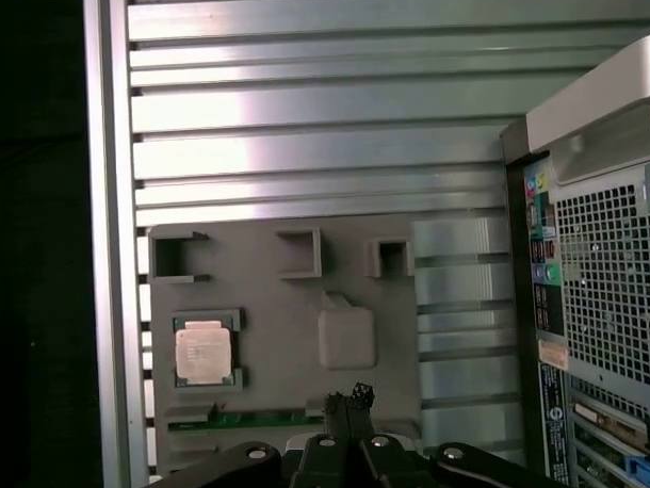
1. What distance is the surface at (150,77) from the camera at? (Unit: m) Tell me briefly.
Measured from the camera, the surface at (150,77) is 0.36 m away.
2. Tell me if the surface at (442,190) is nearer to the camera than 0.57 m. Reply YES or NO.
YES.
3. Give an estimate of the distance between the surface at (449,164) and the surface at (442,190). (Unit: m) Tell me briefly.
The surface at (442,190) lies at a distance from the surface at (449,164) of about 0.02 m.
